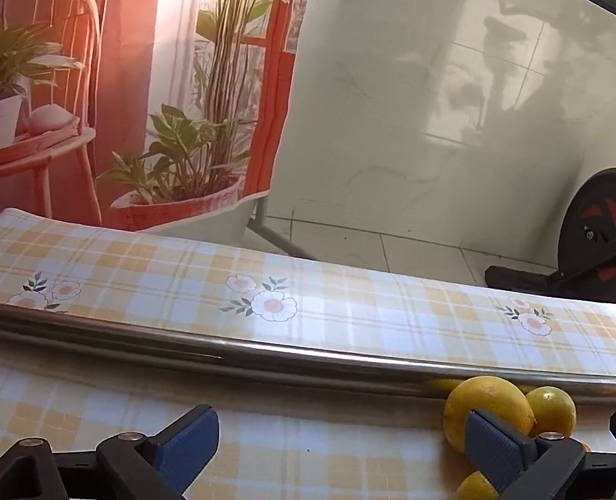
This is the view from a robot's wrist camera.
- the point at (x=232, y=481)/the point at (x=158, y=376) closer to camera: point at (x=232, y=481)
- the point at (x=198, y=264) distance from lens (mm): 403
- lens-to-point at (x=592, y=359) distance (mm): 379
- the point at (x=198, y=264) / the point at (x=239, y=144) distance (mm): 669
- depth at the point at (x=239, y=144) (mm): 1018
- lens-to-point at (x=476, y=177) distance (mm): 1379
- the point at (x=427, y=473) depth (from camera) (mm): 255
